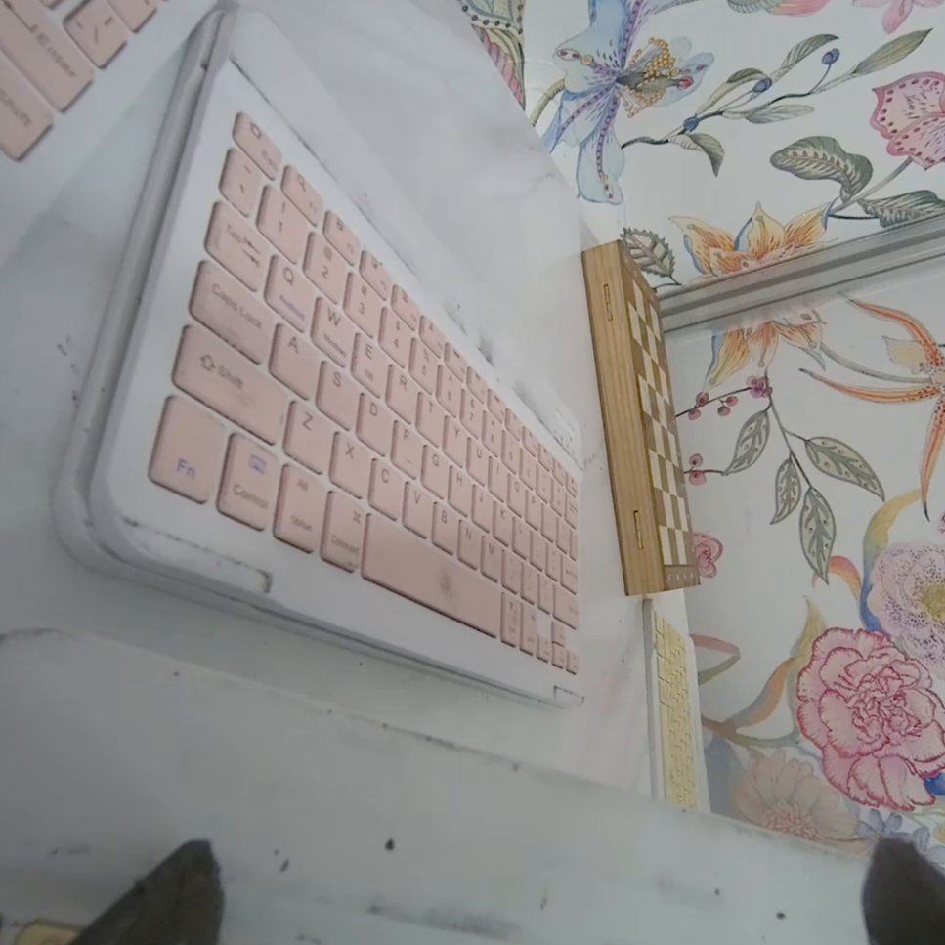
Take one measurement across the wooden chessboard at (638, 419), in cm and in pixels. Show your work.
Actual size ≈ 23.7 cm
Opposite edges: (615, 241), (662, 590)
Size in the image = sqrt((662 - 615)^2 + (590 - 241)^2) = 352 px
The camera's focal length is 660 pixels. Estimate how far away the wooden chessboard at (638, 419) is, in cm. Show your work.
Depth = focal length * actual size / size in the image = 660 * 23.7 / 352 = 44.4 cm
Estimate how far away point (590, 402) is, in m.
0.455
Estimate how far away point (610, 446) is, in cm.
46.8
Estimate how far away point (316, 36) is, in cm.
22.1
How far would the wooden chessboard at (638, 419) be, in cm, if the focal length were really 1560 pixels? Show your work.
Depth = focal length * actual size / size in the image = 1560 * 23.7 / 352 = 105.0 cm
